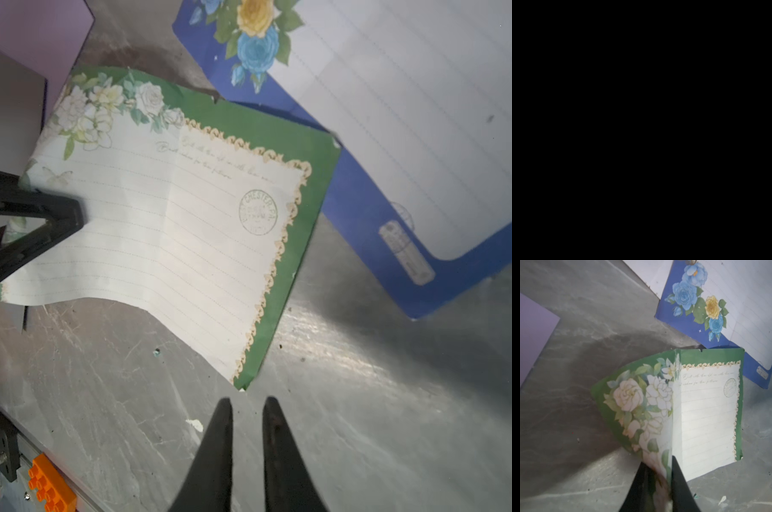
Input: Would the hand remain short of the letter at pixel (706,412) following a 8 centimetres forward move along its axis? Answer yes or no.
Output: No
Input: left or right of the gripper, the letter at pixel (706,412)?
Output: The letter at pixel (706,412) is positioned to the gripper's right.
